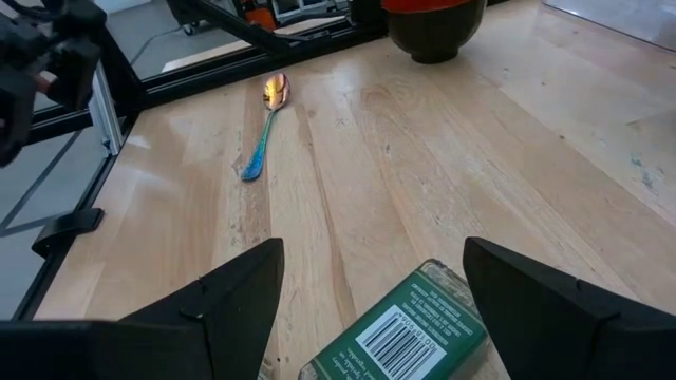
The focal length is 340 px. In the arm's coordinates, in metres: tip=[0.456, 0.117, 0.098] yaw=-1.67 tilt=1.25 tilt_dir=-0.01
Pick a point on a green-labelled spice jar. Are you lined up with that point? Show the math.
Green-labelled spice jar: at (407, 333)
Spot straight below the gripper: (397, 328)
Offset right in the picture ≈ 0.003 m
Offset up in the picture ≈ -0.002 m
Picture right, in the arm's axes = (cos(yaw), sin(yaw)) = (cos(-1.67), sin(-1.67)) = (-0.099, -0.995)
Picture up, in the arm's axes = (-sin(yaw), cos(yaw)) = (0.995, -0.099)
Move = offset right * picture right + offset up * picture up = 0.003 * (-0.099, -0.995) + (-0.002) * (0.995, -0.099) = (-0.002, -0.003) m
New position = tip + move = (0.456, 0.117) + (-0.002, -0.003) = (0.454, 0.114) m
Distance to move = sqrt((-0.002)^2 + (-0.003)^2) = 0.004 m
Lined up (within 0.02 m)? 0.004 < 0.02, so yes
